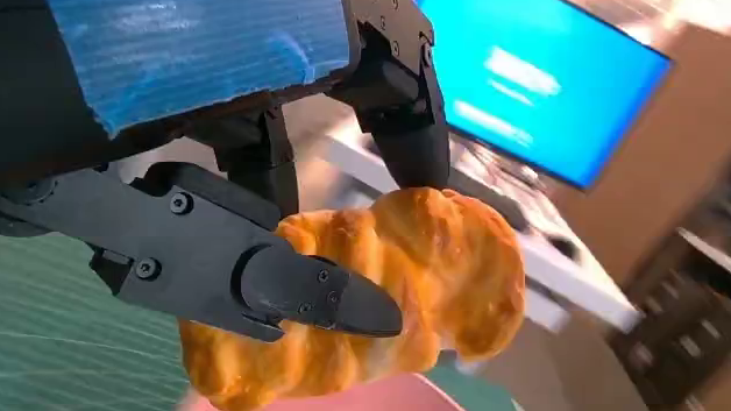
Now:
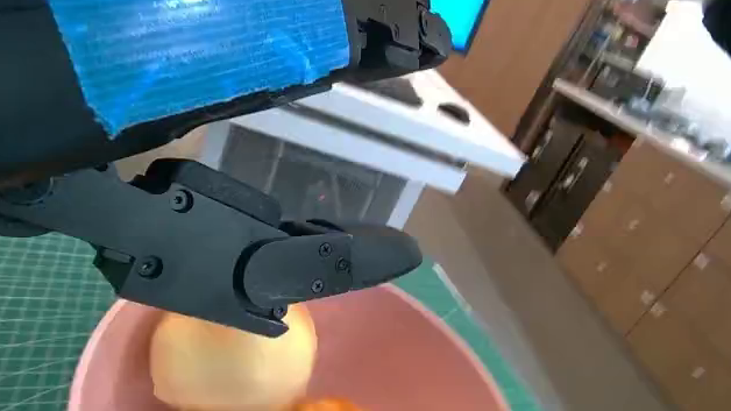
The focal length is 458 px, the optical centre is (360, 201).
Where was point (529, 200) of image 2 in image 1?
[637, 358]
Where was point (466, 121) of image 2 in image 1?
[575, 259]
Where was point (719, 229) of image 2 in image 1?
out of view
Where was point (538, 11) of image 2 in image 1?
[669, 159]
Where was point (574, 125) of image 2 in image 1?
[702, 285]
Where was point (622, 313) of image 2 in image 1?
out of view
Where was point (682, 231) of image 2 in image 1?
out of view
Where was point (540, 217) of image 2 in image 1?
[650, 381]
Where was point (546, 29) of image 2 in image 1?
[677, 178]
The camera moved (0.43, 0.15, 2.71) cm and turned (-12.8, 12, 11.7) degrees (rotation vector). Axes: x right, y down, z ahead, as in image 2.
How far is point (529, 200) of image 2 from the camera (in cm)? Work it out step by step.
In image 1: (637, 358)
Lens distortion: small
With the camera's turn undone = (637, 358) rotated by (12.8, -12, -11.7) degrees = (525, 199)
Shift in x = 525 - 529 = -4 px, too small to triangulate
Depth by eye ≈ 296.4 cm
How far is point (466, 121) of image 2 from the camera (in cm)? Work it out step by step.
In image 1: (575, 259)
Lens distortion: small
With the camera's turn undone = (575, 259) rotated by (12.8, -12, -11.7) degrees = (465, 124)
Shift in y = 124 - 121 = 3 px, too small to triangulate
Depth by eye ≈ 106.4 cm
